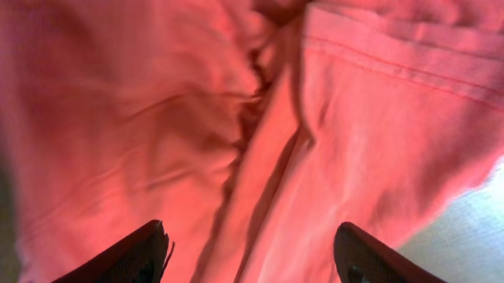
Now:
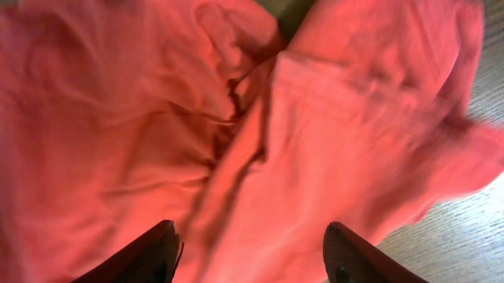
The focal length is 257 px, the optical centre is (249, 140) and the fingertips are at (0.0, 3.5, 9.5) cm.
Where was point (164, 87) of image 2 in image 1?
[180, 67]
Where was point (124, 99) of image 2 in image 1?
[139, 82]
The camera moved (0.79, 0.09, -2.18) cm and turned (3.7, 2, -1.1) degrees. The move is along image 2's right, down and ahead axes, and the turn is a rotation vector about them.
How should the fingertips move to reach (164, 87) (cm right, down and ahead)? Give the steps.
In image 1: (180, 67)
Lens distortion: small
With the camera's turn undone = (180, 67) rotated by (-3.7, -2, 1.1) degrees = (173, 83)
Parallax in x = 173 - 164 = 9 px, too small to triangulate
Depth by eye ≈ 20.3 cm
Right of the camera = (x - centre x) × depth / focal length = (164 - 249) × 20.3 / 257 = -6.7 cm
Down from the camera = (y - centre y) × depth / focal length = (87 - 140) × 20.3 / 257 = -4.2 cm
Offset = (right, down, depth) - fingertips = (-6.7, -4.2, 20.3) - (0.0, 3.5, 9.5) = (-6.7, -7.7, 10.8) cm
If I closed now, would that point be between the fingertips? no
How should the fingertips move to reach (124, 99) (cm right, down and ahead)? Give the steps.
In image 1: (139, 82)
Lens distortion: small
With the camera's turn undone = (139, 82) rotated by (-3.7, -2, 1.1) degrees = (131, 96)
Parallax in x = 131 - 124 = 7 px, too small to triangulate
Depth by eye ≈ 20.5 cm
Right of the camera = (x - centre x) × depth / focal length = (124 - 249) × 20.5 / 257 = -10.0 cm
Down from the camera = (y - centre y) × depth / focal length = (99 - 140) × 20.5 / 257 = -3.3 cm
Offset = (right, down, depth) - fingertips = (-10.0, -3.3, 20.5) - (0.0, 3.5, 9.5) = (-10.0, -6.8, 11.0) cm
If I closed now, would that point be between the fingertips? no
